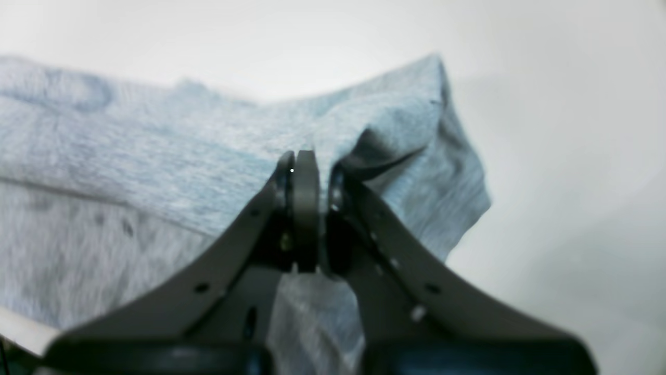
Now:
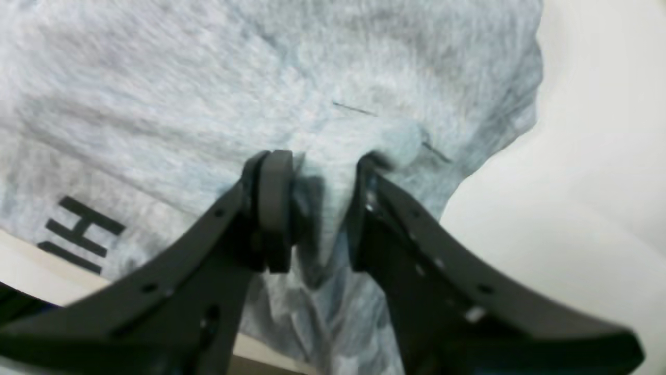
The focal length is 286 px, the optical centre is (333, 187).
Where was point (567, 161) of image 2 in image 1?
[534, 247]
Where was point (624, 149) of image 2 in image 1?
[582, 233]
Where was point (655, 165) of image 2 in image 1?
[614, 244]
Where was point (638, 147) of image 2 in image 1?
[594, 230]
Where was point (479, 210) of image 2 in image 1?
hidden
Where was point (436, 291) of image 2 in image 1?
on the gripper
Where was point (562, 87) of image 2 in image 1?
[517, 191]
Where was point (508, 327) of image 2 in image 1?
on the gripper
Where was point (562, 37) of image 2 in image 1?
[510, 154]
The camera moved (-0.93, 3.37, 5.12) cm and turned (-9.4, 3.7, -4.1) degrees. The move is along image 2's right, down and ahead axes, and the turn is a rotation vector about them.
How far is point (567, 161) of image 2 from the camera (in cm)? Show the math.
Same point in image 1: (534, 247)
Lens distortion: small
Corrected for the turn = (534, 247) rotated by (9.4, -3.7, 4.1) degrees = (501, 210)
Disparity in x = 501 − 567 = -66 px
Pixels from centre = 501 − 333 = 168 px
Depth = (focal length × move right − pixels from centre × move ahead) / disparity = (286 × (-0.93) − 168 × 5.12) / (-66) = (-265.98 − 860.16) / (-66) = -1126.14 / (-66) = 17.1 cm
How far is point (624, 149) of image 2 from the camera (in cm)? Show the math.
Same point in image 1: (582, 233)
Lens distortion: small
Corrected for the turn = (582, 233) rotated by (9.4, -3.7, 4.1) degrees = (545, 200)
Disparity in x = 545 − 624 = -79 px
Pixels from centre = 545 − 333 = 212 px
Depth = (focal length × move right − pixels from centre × move ahead) / disparity = (286 × (-0.93) − 212 × 5.12) / (-79) = (-265.98 − 1085.44) / (-79) = -1351.42 / (-79) = 17.1 cm
